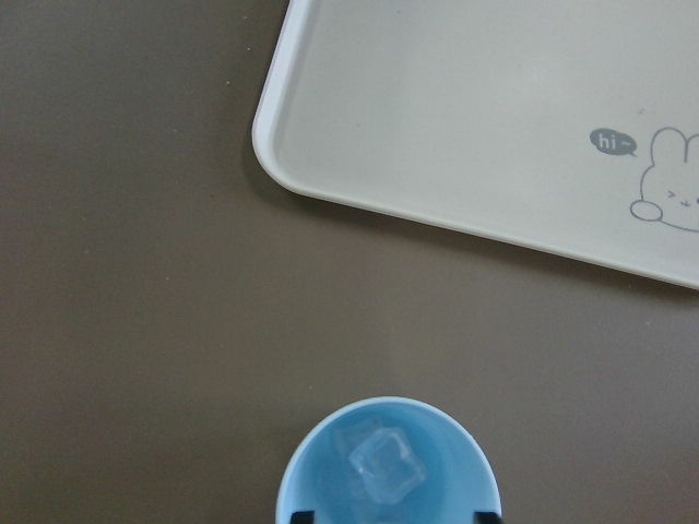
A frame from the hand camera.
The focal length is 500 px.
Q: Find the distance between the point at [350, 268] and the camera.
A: approximately 27.2 cm
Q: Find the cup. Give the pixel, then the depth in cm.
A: [310, 476], 23.1 cm
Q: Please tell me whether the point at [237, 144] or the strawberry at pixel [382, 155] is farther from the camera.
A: This image doesn't seem to have a strawberry in it.
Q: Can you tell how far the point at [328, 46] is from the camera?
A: approximately 29.9 cm
